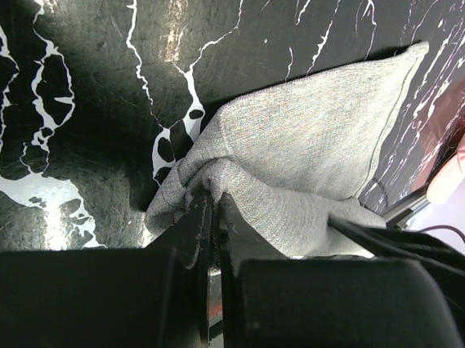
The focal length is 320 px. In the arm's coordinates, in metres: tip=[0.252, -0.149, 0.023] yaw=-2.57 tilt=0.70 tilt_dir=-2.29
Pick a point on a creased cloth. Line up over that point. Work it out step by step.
Creased cloth: pixel (292, 148)
Going straight down, the gripper lands at: (217, 196)
Offset right in the picture ≈ 0.067 m
Offset up in the picture ≈ -0.012 m (measured in the arm's xy plane; from this camera angle, the point appears above the landing spot)
Picture right, in the arm's axes = (cos(yaw), sin(yaw)) = (cos(-2.57), sin(-2.57)) = (-0.841, -0.541)
Picture up, in the arm's axes = (-sin(yaw), cos(yaw)) = (0.541, -0.841)
Move = offset right × picture right + offset up × picture up = 0.067 × (-0.841, -0.541) + (-0.012) × (0.541, -0.841) = (-0.063, -0.026) m
Goal = tip + move = (0.252, -0.149) + (-0.063, -0.026) = (0.189, -0.175) m
Distance to move = √((-0.063)² + (-0.026)²) = 0.068 m
Already lined up (within 0.02 m)? 0.068 ≥ 0.02, so no
